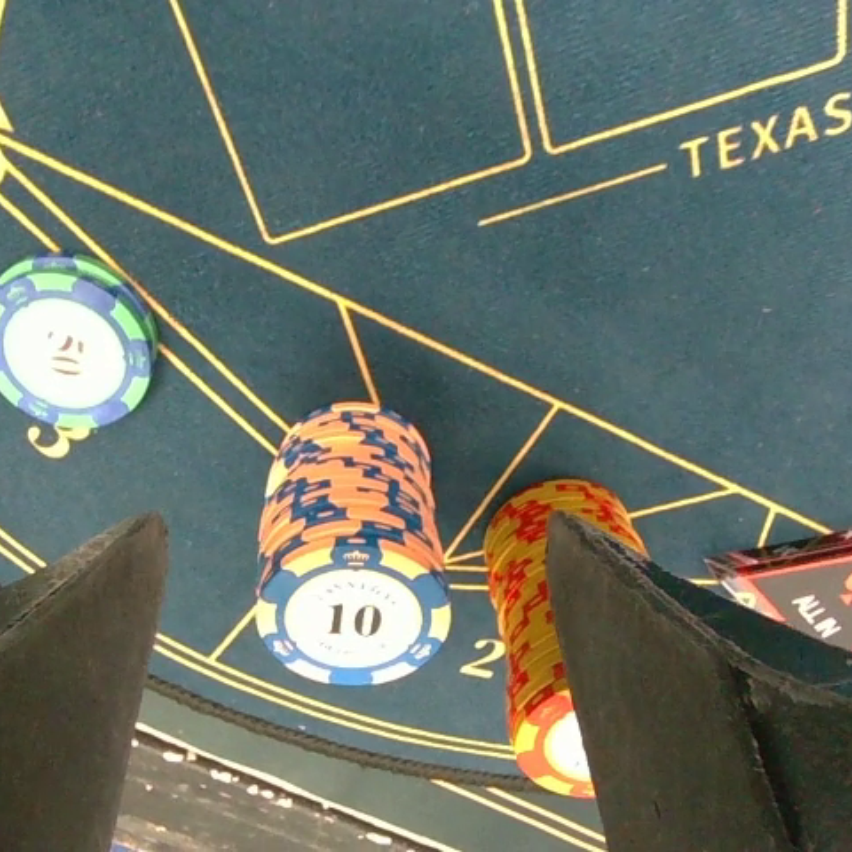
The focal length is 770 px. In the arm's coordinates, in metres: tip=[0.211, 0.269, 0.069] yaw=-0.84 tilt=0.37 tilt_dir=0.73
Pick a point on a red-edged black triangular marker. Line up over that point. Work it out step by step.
Red-edged black triangular marker: at (835, 584)
Going straight down, the gripper lands at: (350, 563)
Offset right in the image ~ 0.136 m
Offset up in the image ~ -0.043 m
Image right, in the arm's axes = (cos(yaw), sin(yaw)) = (cos(-0.84), sin(-0.84)) = (0.667, -0.745)
Image up, in the arm's axes = (-sin(yaw), cos(yaw)) = (0.745, 0.667)
Move = offset right * image right + offset up * image up = 0.136 * (0.667, -0.745) + (-0.043) * (0.745, 0.667) = (0.059, -0.130) m
Goal = tip + move = (0.211, 0.269) + (0.059, -0.130) = (0.270, 0.139) m
Length of the move = sqrt(0.059**2 + (-0.130)**2) = 0.143 m
Lined up before the move (within 0.02 m)? 0.143 >= 0.02, so no
